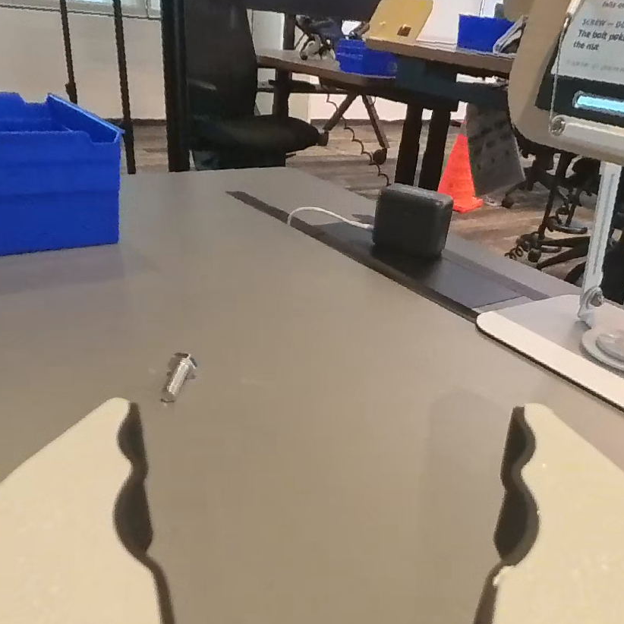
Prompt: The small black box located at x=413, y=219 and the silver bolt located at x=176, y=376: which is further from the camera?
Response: The small black box

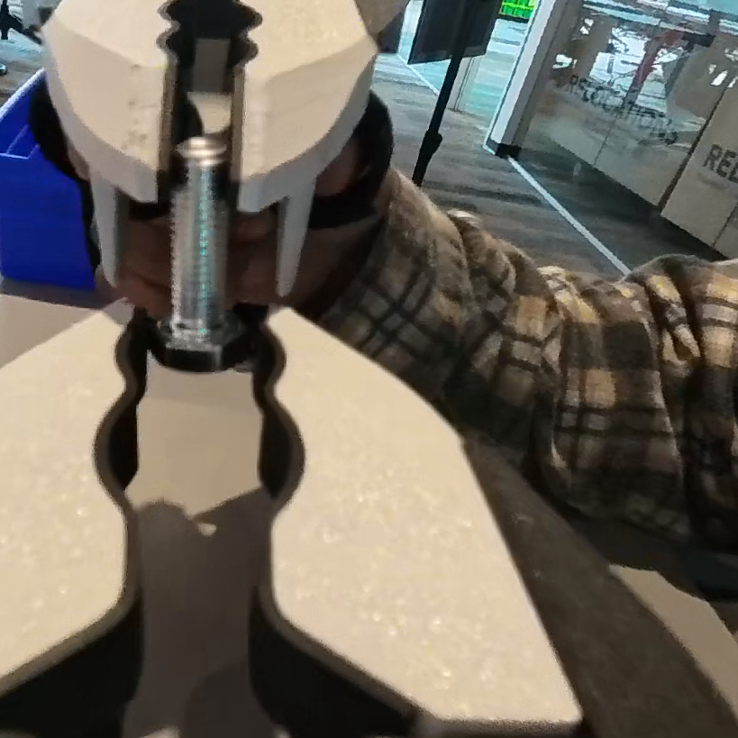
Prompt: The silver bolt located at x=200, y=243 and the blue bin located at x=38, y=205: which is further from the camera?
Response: The blue bin

